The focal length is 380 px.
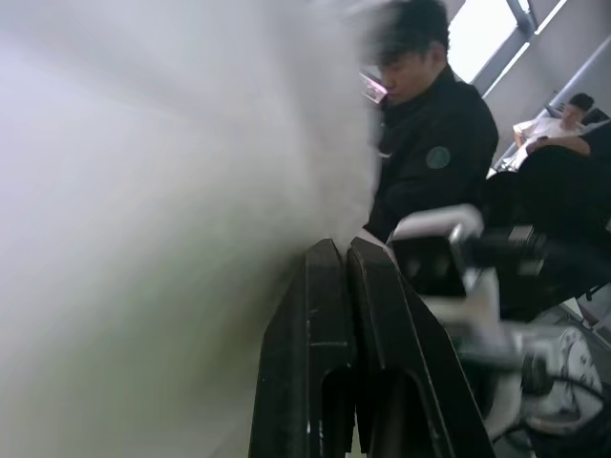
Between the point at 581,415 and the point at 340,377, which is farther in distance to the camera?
the point at 581,415

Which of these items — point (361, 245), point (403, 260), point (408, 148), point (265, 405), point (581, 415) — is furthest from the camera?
point (408, 148)

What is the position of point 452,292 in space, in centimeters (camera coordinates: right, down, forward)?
(6.8, 2.8, 17.3)

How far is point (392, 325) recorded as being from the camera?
0.063 metres

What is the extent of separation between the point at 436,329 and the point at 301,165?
0.165 ft

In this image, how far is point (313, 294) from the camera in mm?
68

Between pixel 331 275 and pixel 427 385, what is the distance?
0.026 metres

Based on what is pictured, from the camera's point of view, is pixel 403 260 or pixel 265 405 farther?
pixel 403 260

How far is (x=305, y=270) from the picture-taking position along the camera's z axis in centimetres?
7.6

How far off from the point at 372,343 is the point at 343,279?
0.62 inches

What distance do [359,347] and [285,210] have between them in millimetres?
38

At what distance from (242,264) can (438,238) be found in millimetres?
118

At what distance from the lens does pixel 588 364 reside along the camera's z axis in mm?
264

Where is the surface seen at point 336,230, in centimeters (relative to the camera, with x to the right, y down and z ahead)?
(0.7, 0.0, 8.8)

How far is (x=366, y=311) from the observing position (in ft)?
0.218

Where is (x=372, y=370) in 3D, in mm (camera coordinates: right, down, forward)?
(11, 22, 60)

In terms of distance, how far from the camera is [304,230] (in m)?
0.090

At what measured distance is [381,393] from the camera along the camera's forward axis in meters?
0.061

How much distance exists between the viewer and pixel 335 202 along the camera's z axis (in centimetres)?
9.3

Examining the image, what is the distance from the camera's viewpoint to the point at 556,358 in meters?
0.244

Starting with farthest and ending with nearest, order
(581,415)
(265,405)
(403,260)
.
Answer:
(581,415)
(403,260)
(265,405)
